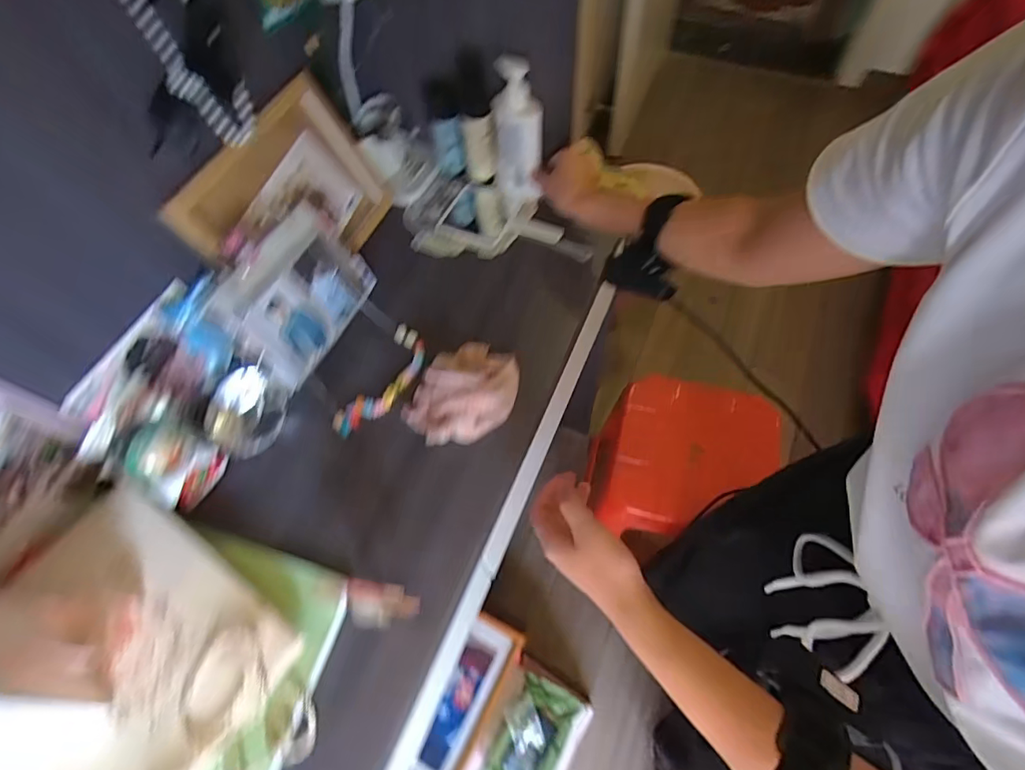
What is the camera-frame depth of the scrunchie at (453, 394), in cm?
52.5
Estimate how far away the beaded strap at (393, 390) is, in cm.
55.4
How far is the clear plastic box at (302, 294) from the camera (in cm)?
52.3
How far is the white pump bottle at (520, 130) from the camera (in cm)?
61.2
